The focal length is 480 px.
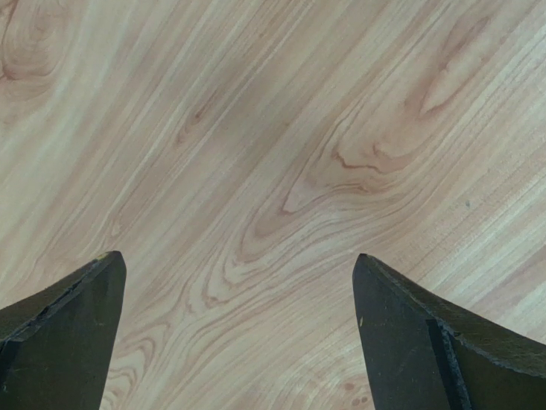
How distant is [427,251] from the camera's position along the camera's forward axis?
0.816 ft

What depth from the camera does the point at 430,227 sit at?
9.64 inches

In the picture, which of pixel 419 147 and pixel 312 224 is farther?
pixel 312 224

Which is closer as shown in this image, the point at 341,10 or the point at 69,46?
the point at 341,10

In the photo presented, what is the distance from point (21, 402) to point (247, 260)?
198 millimetres

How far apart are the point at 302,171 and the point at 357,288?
114mm

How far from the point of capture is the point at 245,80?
245 millimetres

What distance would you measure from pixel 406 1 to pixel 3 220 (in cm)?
27.2

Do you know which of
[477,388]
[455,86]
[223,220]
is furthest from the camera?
[223,220]

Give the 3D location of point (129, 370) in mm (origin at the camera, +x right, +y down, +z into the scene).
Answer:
(-96, 111, 316)

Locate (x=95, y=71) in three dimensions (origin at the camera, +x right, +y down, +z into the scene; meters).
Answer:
(-0.098, -0.074, 0.262)

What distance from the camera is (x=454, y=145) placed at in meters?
0.23

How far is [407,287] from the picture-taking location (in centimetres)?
11.7

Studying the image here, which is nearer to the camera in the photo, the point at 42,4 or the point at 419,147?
the point at 419,147

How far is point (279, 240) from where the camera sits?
0.27 m

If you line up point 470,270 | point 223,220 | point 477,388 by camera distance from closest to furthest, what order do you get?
point 477,388 → point 470,270 → point 223,220

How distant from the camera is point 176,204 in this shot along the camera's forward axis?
0.897 feet

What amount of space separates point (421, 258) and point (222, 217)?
10.7 cm

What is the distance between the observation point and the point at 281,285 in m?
0.27

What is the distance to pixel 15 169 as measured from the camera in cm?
29.2

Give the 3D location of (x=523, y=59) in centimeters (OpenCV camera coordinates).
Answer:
(10.8, -6.3, 21.5)

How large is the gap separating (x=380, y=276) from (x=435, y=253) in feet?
0.44

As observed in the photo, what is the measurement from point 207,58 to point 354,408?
21.3 cm
